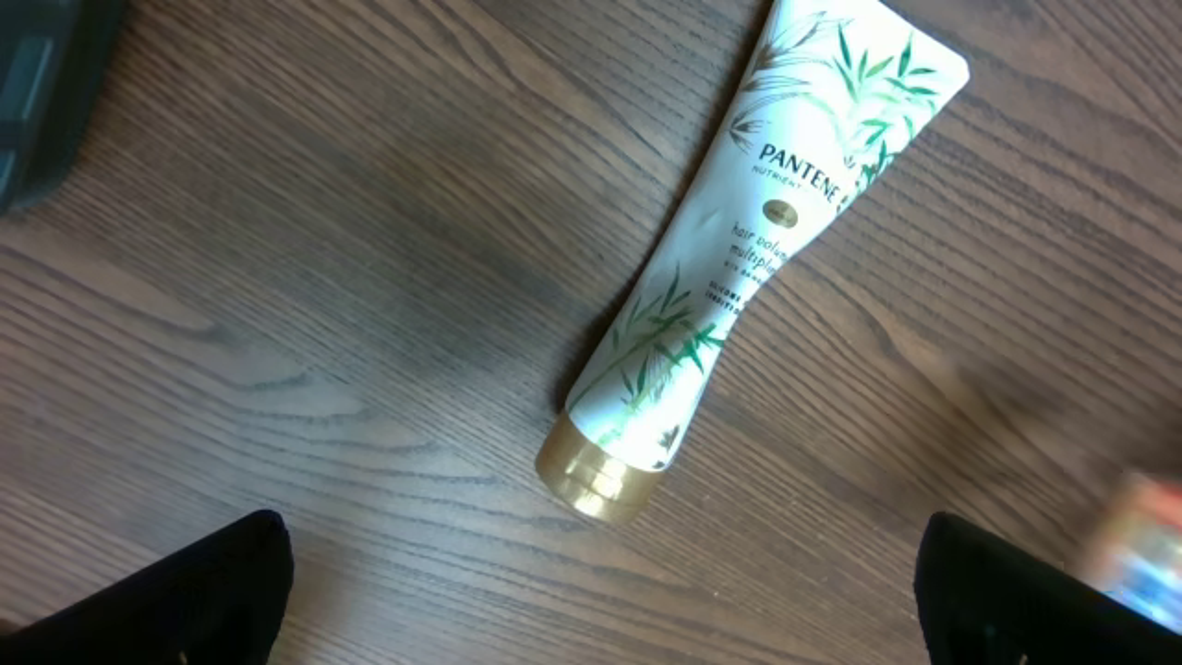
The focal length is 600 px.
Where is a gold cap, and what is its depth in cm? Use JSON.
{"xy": [604, 488], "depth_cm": 22.5}
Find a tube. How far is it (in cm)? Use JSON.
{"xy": [852, 76], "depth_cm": 20.4}
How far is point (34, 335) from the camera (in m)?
0.244
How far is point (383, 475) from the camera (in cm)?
27.5
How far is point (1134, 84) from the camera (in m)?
0.237
